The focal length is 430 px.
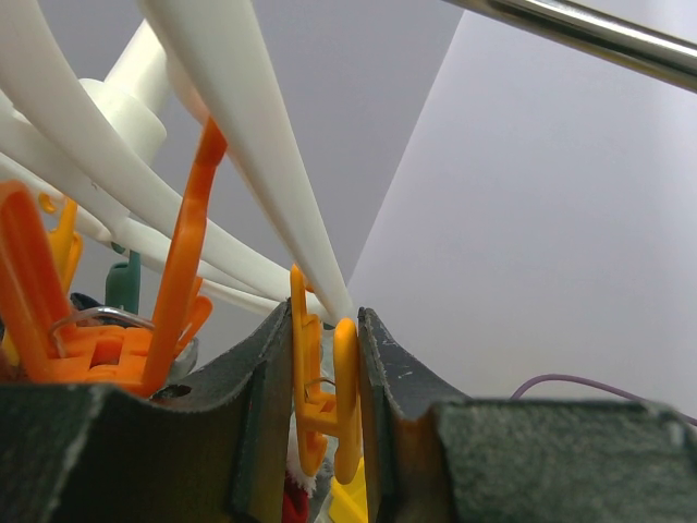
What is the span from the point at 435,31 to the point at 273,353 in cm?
82.2

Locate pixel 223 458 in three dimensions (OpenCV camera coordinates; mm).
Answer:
(-18, 28, 62)

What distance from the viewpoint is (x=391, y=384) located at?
82mm

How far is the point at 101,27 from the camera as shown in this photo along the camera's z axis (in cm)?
45.8

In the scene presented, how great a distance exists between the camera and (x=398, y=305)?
3.106 ft

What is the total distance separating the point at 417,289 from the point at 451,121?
1.139ft

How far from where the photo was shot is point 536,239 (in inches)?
30.18

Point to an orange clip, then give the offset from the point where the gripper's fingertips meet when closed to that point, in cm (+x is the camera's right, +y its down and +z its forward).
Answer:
(321, 409), offset (-0.2, 3.1, -0.7)

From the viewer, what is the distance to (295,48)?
0.587m

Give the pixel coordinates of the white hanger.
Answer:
[253, 120]

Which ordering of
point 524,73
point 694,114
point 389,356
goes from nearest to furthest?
point 389,356
point 694,114
point 524,73

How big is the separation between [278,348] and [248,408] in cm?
2.9

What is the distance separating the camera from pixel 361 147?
0.795 meters

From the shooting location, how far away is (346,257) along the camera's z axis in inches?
37.98

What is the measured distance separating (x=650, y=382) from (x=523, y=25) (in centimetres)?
76.5

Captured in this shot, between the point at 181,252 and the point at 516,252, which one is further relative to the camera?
the point at 516,252

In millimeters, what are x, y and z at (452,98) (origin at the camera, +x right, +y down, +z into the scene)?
(205, -321, 823)

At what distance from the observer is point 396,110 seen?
0.812 meters

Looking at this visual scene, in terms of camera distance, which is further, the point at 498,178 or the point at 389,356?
the point at 498,178
